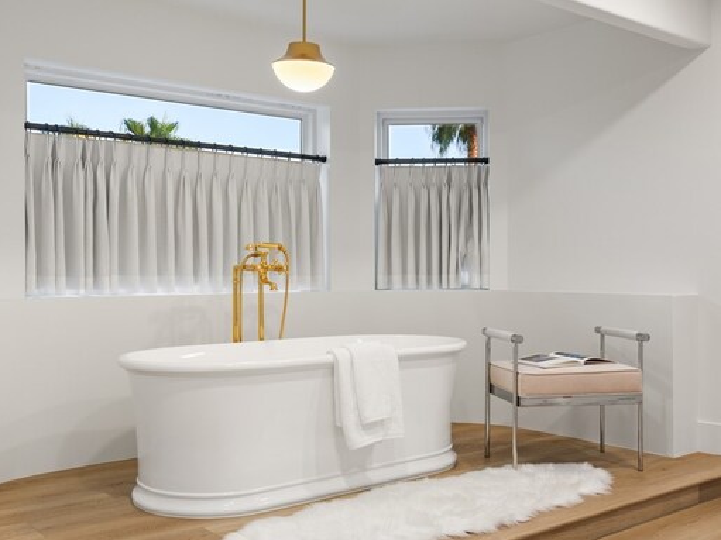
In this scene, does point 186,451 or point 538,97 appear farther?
point 538,97

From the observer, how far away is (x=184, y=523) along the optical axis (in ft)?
9.99

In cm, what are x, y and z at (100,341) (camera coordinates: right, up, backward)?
(-133, -37, -399)

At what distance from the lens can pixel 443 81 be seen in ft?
16.9

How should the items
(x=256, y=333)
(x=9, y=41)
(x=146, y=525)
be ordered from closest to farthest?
(x=146, y=525) < (x=9, y=41) < (x=256, y=333)

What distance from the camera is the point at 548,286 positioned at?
4.92 meters

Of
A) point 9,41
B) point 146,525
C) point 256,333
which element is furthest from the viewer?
point 256,333

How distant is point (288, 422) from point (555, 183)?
2487 millimetres

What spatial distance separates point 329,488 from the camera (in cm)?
340

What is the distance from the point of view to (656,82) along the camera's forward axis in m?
4.37

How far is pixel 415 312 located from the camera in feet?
16.6

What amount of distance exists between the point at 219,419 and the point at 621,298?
7.83ft

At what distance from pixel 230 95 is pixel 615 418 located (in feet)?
9.56

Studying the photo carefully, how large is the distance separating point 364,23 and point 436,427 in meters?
2.42

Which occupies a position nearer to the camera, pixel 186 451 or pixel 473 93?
pixel 186 451

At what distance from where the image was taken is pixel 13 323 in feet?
12.0

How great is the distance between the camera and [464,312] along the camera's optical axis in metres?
5.04

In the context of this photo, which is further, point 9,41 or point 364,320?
point 364,320

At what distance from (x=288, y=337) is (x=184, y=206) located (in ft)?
3.26

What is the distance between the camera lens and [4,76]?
379 centimetres

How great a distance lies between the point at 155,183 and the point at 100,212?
37 cm

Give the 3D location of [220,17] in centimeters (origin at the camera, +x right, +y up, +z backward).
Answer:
(-81, 147, -456)

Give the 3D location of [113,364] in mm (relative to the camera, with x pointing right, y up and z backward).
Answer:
(-1277, -489, -4040)
